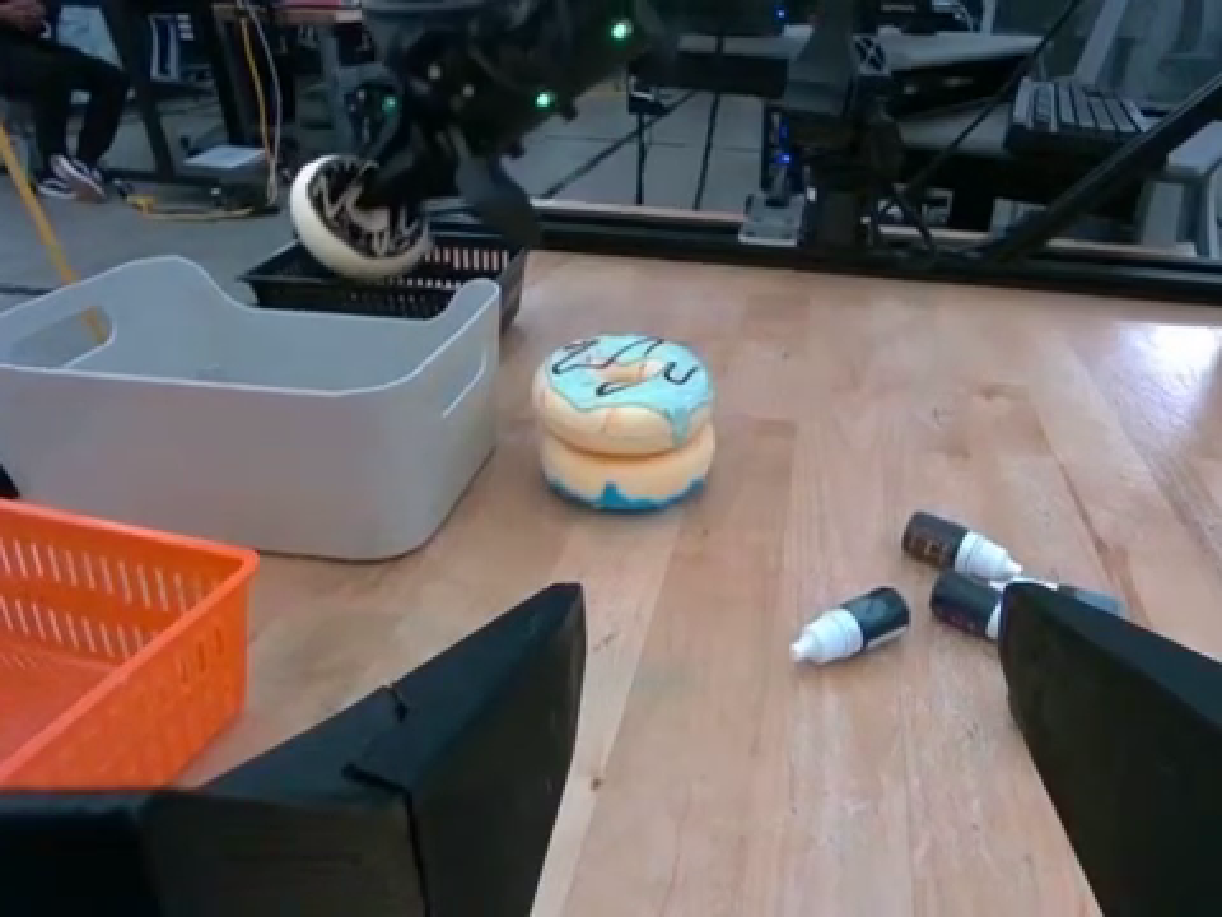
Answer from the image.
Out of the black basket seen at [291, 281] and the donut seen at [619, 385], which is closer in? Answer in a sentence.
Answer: The nearer to the camera, of the black basket seen at [291, 281] and the donut seen at [619, 385], is the donut.
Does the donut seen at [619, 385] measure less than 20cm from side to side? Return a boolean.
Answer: True
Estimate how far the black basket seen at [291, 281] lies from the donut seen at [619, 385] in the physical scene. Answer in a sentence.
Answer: The Euclidean distance from the donut seen at [619, 385] to the black basket seen at [291, 281] measures 25.0cm.
